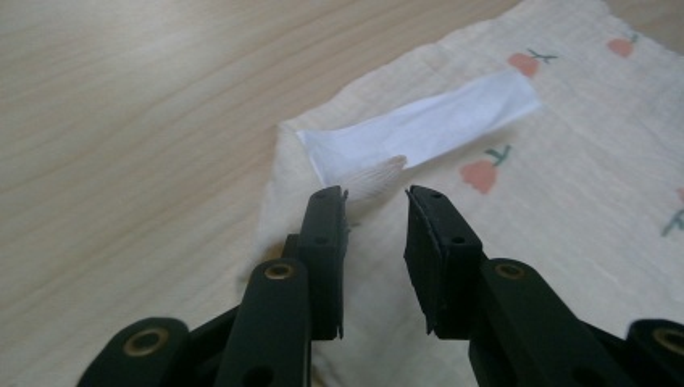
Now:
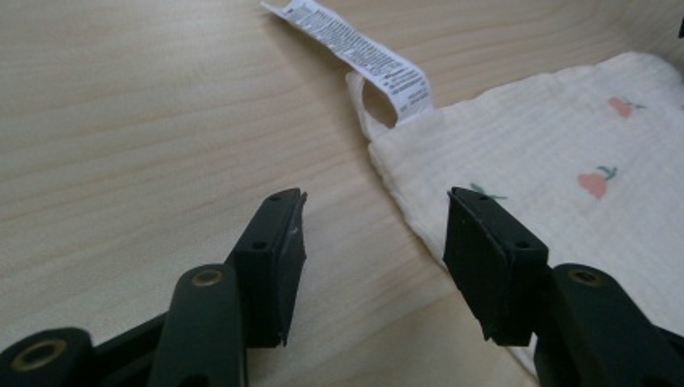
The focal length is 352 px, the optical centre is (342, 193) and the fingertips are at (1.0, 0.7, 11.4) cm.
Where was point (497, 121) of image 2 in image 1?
[357, 125]
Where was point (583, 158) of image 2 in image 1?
[467, 145]
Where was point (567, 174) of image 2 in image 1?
[446, 170]
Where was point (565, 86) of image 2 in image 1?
[451, 54]
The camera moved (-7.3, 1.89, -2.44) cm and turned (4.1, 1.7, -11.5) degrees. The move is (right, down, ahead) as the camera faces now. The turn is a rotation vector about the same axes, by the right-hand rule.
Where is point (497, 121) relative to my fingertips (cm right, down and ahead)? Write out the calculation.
Same point in image 1: (357, 125)
Lens distortion: small
Without the rotation = (357, 125) rotated by (-4.1, -1.7, 11.5) degrees = (357, 154)
Shift in x = 357 - 497 = -140 px
Pixels from centre = 357 - 342 = 15 px
Depth = (focal length * move right - pixels from centre * move ahead) / shift = (352 * (-7.3) - 15 * (-2.44)) / (-140) = (-2569.6 - (-36.6)) / (-140) = -2533 / (-140) = 18.1 cm
Right of the camera = (x - centre x) * depth / focal length = (497 - 342) * 18.1 / 352 = 8.0 cm
Down from the camera = (y - centre y) * depth / focal length = (121 - 193) * 18.1 / 352 = -3.7 cm
From the fingertips = (right, down, depth) - fingertips = (8.0, -3.7, 18.1) - (1.0, 0.7, 11.4) = (7.0, -4.4, 6.7) cm
Would the fingertips close on that exact spot? no
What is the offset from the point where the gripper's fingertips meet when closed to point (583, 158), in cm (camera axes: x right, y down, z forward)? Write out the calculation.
Same point in image 1: (467, 145)
Lens distortion: small
Without the rotation = (467, 145) rotated by (-4.1, -1.7, 11.5) degrees = (459, 195)
Shift in x = 459 - 583 = -124 px
Pixels from centre = 459 - 342 = 117 px
Depth = (focal length * move right - pixels from centre * move ahead) / shift = (352 * (-7.3) - 117 * (-2.44)) / (-124) = (-2569.6 - (-285.48)) / (-124) = -2284.12 / (-124) = 18.4 cm
Right of the camera ~ 12.8 cm
Down from the camera ~ -1.9 cm
From the fingertips = (right, down, depth) - fingertips = (12.8, -1.9, 18.4) - (1.0, 0.7, 11.4) = (11.8, -2.6, 7.0) cm
Would the fingertips close on that exact spot? no
